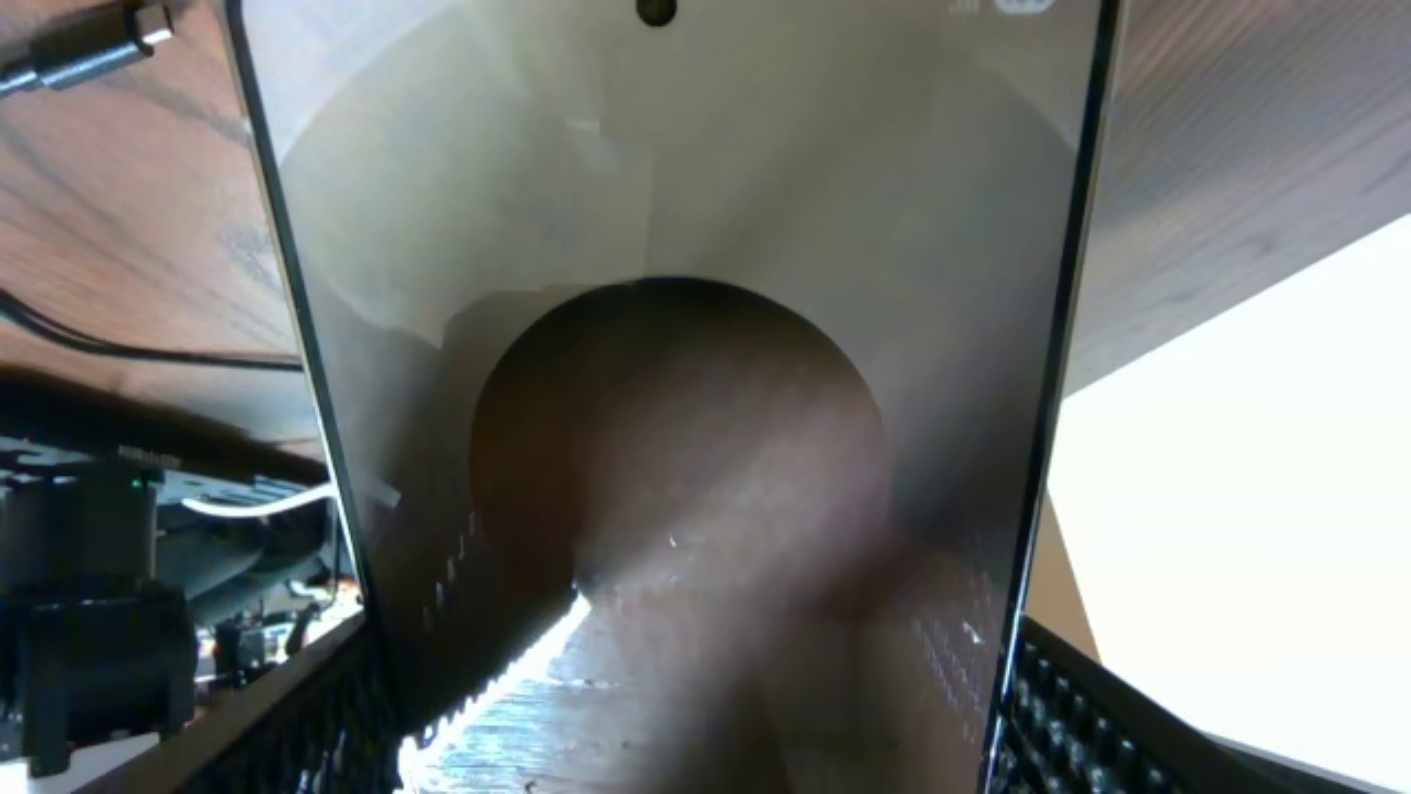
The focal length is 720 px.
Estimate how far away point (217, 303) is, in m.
0.29
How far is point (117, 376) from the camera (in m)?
0.35
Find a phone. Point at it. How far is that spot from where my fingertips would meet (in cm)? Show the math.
Where the fingertips would meet: at (704, 652), depth ≈ 9.5 cm
Phone: at (649, 166), depth ≈ 7.0 cm
Forward = object depth - fingertip depth = 7.0 - 9.5 = -2.5 cm
Right of the fingertips ≈ -0.5 cm
Down from the fingertips ≈ -5.6 cm
Straight-line distance = √(forward² + right² + down²) = √((-2.5)² + (-0.5)² + (-5.6)²) = 6.2 cm
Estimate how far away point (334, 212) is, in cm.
7.2
